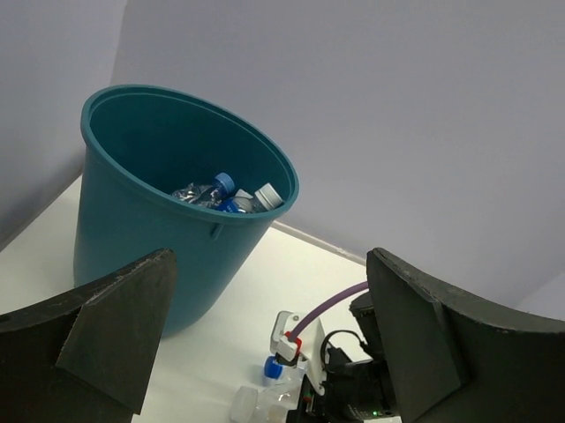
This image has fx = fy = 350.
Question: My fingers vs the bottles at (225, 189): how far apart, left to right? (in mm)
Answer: Left by 78 millimetres

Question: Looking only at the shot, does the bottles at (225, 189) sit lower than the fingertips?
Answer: No

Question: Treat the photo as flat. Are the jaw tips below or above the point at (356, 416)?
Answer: Above

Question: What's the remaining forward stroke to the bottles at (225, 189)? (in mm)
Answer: 259 millimetres

